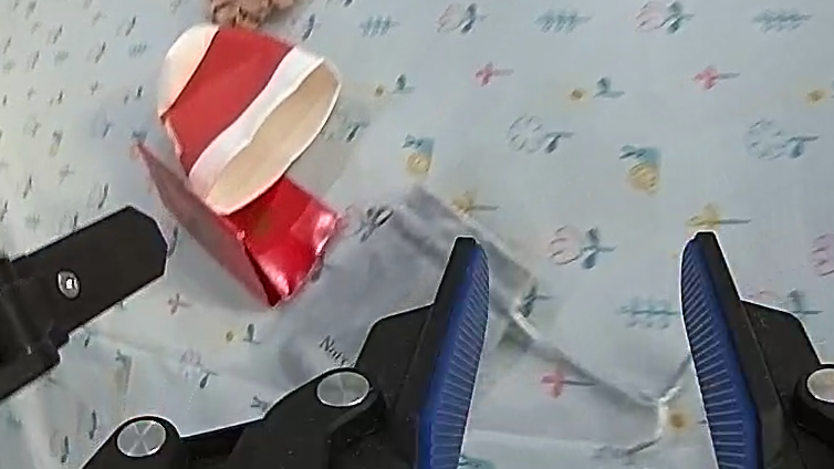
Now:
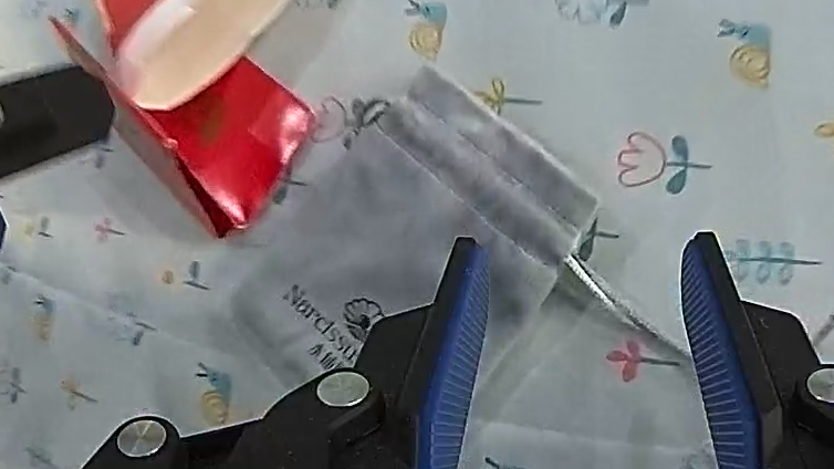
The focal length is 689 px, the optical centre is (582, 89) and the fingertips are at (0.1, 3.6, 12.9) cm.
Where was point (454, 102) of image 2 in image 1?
[436, 208]
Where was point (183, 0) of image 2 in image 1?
[239, 134]
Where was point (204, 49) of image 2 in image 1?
[256, 169]
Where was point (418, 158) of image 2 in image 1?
[412, 248]
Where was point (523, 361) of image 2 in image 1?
[486, 384]
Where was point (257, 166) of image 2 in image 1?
[298, 254]
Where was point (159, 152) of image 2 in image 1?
[226, 239]
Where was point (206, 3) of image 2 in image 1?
[257, 137]
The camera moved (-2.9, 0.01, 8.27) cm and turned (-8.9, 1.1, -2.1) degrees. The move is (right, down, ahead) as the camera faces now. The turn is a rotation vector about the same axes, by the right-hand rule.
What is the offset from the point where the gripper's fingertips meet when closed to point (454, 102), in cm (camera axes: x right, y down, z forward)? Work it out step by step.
In image 1: (436, 208)
Lens distortion: too large to triangulate
Depth by eye ≈ 19.1 cm
Right of the camera = (x - centre x) × depth / focal length = (454 - 582) × 19.1 / 689 = -3.5 cm
Down from the camera = (y - centre y) × depth / focal length = (102 - 89) × 19.1 / 689 = 0.4 cm
Offset = (right, down, depth) - fingertips = (-3.5, 0.4, 19.1) - (0.1, 3.6, 12.9) = (-3.6, -3.2, 6.2) cm
Would closing now pinch that exact spot? no
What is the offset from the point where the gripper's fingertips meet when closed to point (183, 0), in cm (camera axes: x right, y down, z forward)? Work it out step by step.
In image 1: (239, 134)
Lens distortion: too large to triangulate
Depth by eye ≈ 20.2 cm
Right of the camera ≈ -13.4 cm
Down from the camera ≈ -3.0 cm
Offset = (right, down, depth) - fingertips = (-13.4, -3.0, 20.2) - (0.1, 3.6, 12.9) = (-13.5, -6.6, 7.3) cm
Would closing now pinch that exact spot? no
